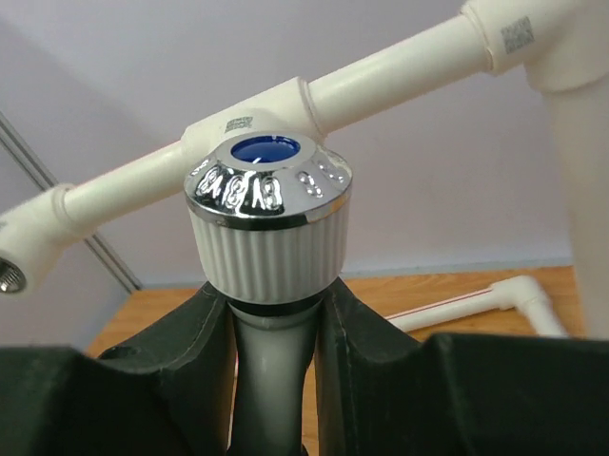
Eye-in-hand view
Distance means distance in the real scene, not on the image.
(1) What is the Euclidean distance between the spot at (442, 206) and the spot at (492, 408)? Tell me briefly.
Solution: roughly 57.4 centimeters
(2) Would the spot at (442, 206) be farther from the viewpoint than the spot at (492, 408)? Write 1 for yes and 0 for no.
Solution: 1
(3) Need to know the nearer one: the spot at (322, 168) or the spot at (272, 58). Tell me briefly.
Solution: The spot at (322, 168), by the look of it.
(4) does the spot at (149, 50) sit further than 120 centimeters away from the lens
Write 1 for yes and 0 for no.
Solution: 0
(5) Checking: how far is the spot at (411, 53) from my camera right now? Tell me briefly.
Solution: Depth: 17.9 centimeters.
(6) Tell me the distance from the camera to the spot at (342, 360). Tell me briefly.
Solution: 6.6 centimeters or so.
(7) Give an estimate of the distance between the spot at (149, 50) and the spot at (411, 53). Tell me briefly.
Solution: 50.9 centimeters
